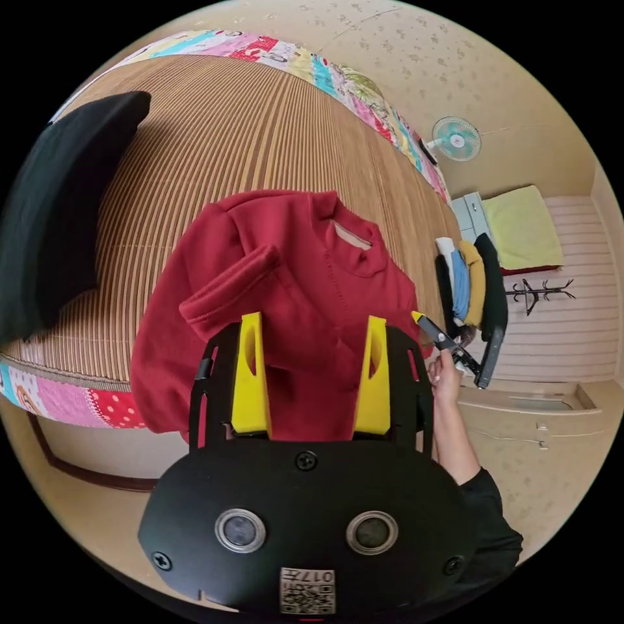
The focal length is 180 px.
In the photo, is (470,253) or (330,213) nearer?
(330,213)

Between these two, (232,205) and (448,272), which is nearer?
(232,205)

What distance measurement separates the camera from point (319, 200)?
0.267 m

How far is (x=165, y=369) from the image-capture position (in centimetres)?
16.1

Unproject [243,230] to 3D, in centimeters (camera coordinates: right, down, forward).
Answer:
(-9.4, -11.4, 21.0)

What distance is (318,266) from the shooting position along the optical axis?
27.5cm

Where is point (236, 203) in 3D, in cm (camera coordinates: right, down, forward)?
(-10.7, -15.5, 20.5)

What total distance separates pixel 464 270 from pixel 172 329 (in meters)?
0.935

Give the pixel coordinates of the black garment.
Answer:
(52, 208)

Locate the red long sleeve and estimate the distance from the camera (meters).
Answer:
(305,260), 0.263 meters

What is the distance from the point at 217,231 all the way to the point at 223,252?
0.098 feet

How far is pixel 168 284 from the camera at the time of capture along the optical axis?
0.168 metres

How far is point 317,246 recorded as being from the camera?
27.2cm

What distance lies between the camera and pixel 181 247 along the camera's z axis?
0.174 m

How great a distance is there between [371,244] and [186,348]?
0.367 m

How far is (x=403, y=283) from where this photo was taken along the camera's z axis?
399 millimetres

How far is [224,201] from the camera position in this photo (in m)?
0.198

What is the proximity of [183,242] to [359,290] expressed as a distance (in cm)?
28.4

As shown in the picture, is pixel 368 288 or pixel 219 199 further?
pixel 368 288
